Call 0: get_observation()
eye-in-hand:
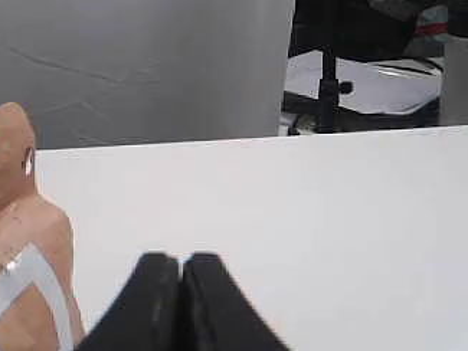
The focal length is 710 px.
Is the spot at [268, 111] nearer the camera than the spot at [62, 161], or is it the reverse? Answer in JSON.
{"estimate": "spot at [62, 161]"}

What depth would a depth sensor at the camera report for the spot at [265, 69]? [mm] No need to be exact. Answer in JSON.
{"estimate_mm": 1034}

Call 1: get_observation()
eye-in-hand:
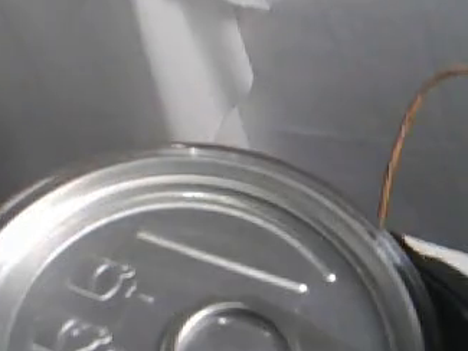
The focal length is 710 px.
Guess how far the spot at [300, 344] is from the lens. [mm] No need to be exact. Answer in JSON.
{"estimate_mm": 97}

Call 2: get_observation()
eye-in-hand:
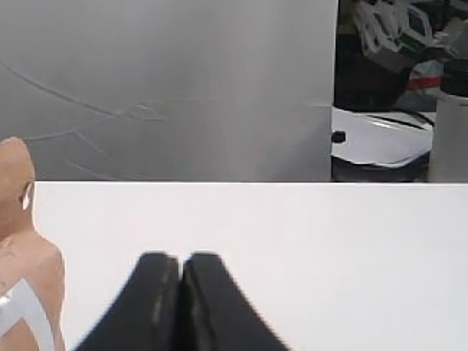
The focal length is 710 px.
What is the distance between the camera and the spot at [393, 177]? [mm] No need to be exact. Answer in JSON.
{"estimate_mm": 1084}

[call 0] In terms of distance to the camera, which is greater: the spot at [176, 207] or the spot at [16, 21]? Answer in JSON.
{"estimate": "spot at [16, 21]"}

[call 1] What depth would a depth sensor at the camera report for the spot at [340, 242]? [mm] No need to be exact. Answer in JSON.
{"estimate_mm": 108}

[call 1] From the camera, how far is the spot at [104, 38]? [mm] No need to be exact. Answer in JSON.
{"estimate_mm": 907}

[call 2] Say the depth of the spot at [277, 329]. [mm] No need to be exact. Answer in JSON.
{"estimate_mm": 496}

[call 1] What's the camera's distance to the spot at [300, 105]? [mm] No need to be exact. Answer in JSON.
{"estimate_mm": 1094}

